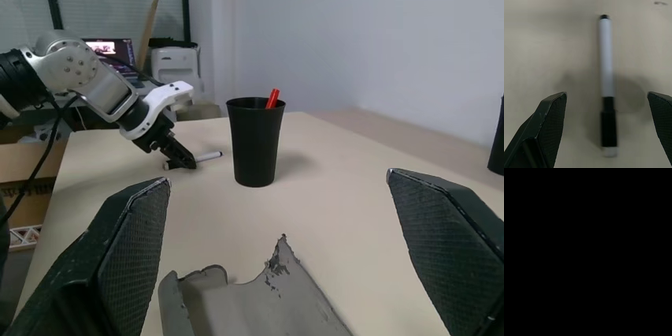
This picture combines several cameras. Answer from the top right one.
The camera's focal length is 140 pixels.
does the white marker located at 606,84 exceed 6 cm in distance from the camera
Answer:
yes
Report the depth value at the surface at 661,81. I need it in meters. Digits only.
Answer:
0.110
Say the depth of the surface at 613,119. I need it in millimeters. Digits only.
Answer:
106
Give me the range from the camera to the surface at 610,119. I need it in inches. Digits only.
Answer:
4.2
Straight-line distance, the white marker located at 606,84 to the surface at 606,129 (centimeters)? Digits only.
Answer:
3.6
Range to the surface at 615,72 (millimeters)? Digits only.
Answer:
115
